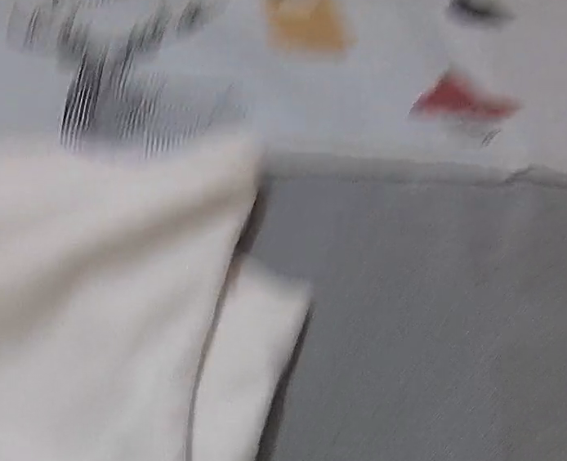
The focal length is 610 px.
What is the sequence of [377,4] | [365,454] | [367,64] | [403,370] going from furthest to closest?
[377,4] > [367,64] > [403,370] > [365,454]

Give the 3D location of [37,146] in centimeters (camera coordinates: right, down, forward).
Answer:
(-15.3, -5.7, 36.6)

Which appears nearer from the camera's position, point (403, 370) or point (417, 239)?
point (403, 370)

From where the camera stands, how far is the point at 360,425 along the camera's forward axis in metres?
0.257

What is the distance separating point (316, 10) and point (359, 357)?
1.076 feet

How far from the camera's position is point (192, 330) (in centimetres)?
25.4

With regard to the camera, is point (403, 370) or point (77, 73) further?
point (77, 73)

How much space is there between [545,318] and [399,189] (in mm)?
112

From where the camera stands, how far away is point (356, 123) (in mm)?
396

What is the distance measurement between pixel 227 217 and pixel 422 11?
321mm

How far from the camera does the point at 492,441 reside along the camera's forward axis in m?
0.256

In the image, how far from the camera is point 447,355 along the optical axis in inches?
11.22

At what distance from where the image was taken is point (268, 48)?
0.452m

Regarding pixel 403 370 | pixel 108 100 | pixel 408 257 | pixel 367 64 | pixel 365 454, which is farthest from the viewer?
pixel 367 64

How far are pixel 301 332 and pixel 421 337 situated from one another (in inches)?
2.35

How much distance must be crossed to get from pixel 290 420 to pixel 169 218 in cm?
11.3

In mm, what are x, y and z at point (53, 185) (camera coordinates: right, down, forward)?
(-118, -26, 302)

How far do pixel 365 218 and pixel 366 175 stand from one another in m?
0.035

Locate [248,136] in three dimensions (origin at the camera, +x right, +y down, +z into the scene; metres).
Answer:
(-0.020, -0.058, 0.379)

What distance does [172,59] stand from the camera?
437 mm

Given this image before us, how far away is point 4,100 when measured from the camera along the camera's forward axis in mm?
400

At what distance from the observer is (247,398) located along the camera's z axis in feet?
0.782

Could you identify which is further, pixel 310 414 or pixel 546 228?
pixel 546 228
